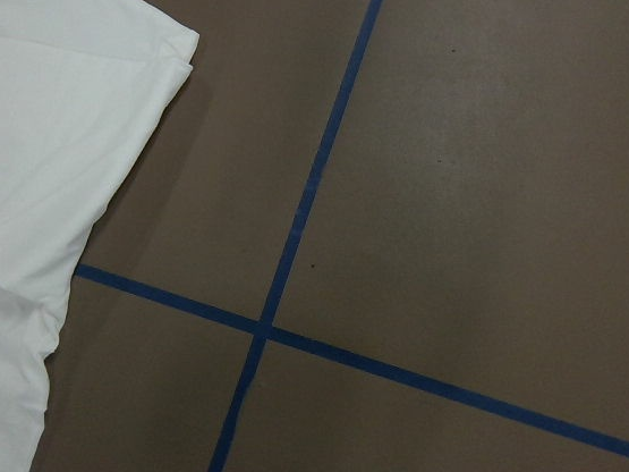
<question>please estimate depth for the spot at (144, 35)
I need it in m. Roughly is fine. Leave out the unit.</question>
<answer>0.45</answer>
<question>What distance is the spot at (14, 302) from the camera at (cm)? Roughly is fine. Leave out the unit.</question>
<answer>39</answer>
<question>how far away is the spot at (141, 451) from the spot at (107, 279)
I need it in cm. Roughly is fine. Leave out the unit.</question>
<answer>13</answer>
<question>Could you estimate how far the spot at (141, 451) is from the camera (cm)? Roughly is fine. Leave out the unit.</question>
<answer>37</answer>
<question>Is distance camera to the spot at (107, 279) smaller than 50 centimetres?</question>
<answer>yes</answer>
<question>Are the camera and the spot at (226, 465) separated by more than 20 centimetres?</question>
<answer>yes</answer>
